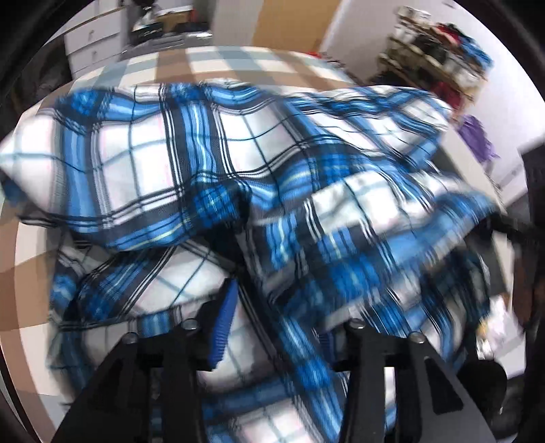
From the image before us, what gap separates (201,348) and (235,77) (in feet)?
1.089

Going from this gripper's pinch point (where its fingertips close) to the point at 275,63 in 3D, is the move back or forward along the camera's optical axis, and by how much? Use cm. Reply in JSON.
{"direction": "forward", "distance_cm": 17.5}

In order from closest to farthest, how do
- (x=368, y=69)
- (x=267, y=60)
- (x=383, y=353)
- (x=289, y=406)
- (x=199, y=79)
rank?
(x=383, y=353)
(x=289, y=406)
(x=199, y=79)
(x=267, y=60)
(x=368, y=69)

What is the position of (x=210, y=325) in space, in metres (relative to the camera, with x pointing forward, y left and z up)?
(0.082, 0.027, -0.041)

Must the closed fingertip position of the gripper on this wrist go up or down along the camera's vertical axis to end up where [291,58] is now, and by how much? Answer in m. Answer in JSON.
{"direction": "up", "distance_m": 0.418}

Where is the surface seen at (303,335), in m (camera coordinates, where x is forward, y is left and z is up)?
(0.109, -0.018, -0.059)

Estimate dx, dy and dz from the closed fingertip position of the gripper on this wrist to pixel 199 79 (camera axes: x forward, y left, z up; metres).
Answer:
(0.097, 0.105, 0.253)

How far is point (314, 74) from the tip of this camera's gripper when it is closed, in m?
0.414

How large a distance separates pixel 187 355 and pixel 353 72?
200.2 cm

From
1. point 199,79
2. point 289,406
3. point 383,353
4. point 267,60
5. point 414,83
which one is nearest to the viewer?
point 383,353

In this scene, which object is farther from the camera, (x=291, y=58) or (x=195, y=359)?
(x=291, y=58)

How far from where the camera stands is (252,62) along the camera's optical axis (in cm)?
28.8

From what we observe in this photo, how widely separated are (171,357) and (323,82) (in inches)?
17.60

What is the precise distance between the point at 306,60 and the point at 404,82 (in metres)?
1.060

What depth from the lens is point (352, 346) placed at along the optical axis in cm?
7.3

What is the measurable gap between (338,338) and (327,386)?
5.5 cm

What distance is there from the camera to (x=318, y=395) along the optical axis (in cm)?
9.8

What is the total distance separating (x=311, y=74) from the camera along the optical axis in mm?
322

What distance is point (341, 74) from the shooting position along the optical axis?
382mm

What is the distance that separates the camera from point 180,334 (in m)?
0.072

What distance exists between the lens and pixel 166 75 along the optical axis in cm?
21.7

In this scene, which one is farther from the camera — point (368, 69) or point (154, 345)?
point (368, 69)

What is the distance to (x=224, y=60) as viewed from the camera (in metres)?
0.271

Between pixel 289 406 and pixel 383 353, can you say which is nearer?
pixel 383 353

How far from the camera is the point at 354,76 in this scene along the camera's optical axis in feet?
3.951

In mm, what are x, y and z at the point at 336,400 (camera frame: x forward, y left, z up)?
(98, -41, -108)
